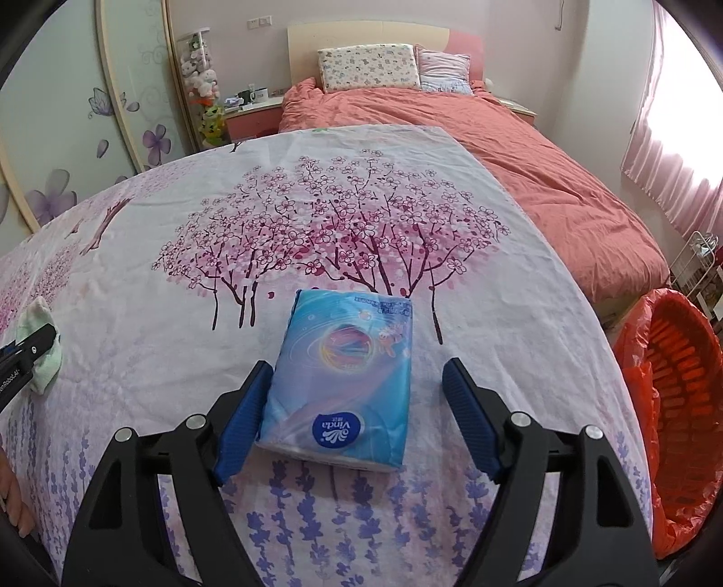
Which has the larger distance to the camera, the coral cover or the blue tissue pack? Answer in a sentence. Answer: In this photo, of the coral cover and the blue tissue pack, the more distant one is the coral cover.
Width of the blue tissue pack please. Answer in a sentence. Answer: The span of the blue tissue pack from edge to edge is 5.1 centimeters.
